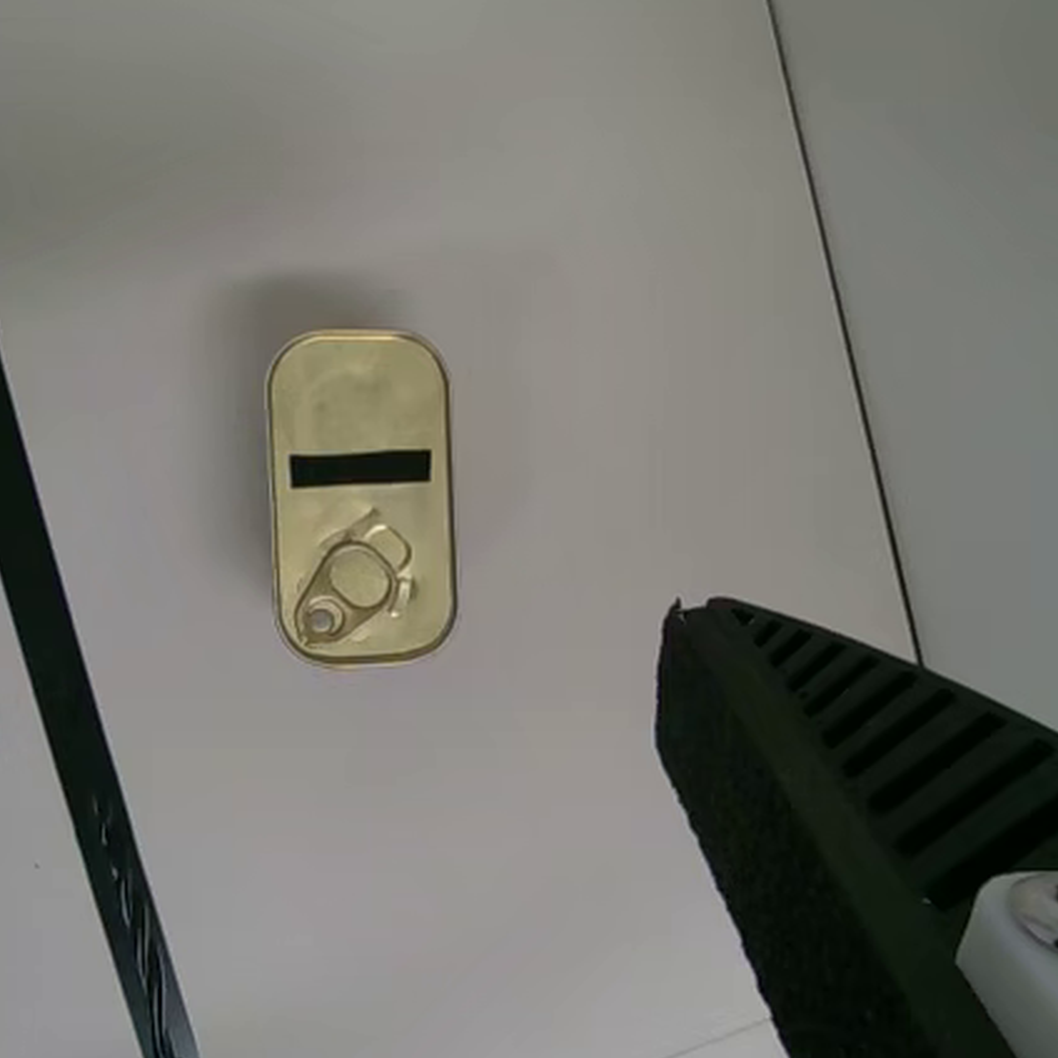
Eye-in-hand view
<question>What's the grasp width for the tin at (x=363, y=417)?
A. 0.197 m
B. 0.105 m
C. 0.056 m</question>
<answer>C</answer>
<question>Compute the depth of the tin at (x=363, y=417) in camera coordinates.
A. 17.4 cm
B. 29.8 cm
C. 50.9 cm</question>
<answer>B</answer>
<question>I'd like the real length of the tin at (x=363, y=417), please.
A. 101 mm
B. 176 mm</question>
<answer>A</answer>
